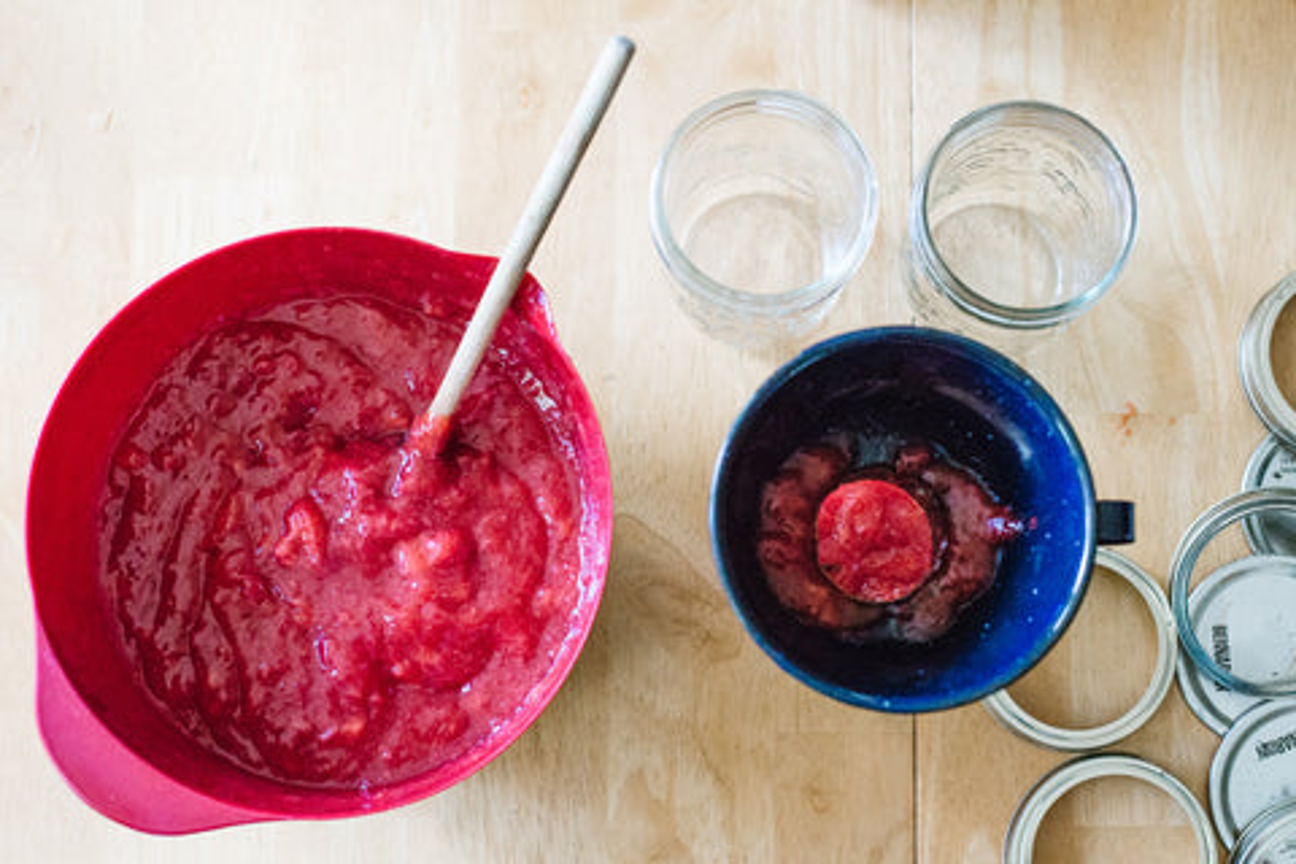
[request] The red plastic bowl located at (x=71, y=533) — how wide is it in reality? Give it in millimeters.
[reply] 262 millimetres.
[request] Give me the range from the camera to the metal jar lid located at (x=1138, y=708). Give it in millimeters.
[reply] 837 millimetres.
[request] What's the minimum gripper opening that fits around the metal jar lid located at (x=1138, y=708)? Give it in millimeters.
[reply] 85 millimetres.
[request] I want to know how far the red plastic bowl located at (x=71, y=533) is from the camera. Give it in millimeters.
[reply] 766 millimetres.
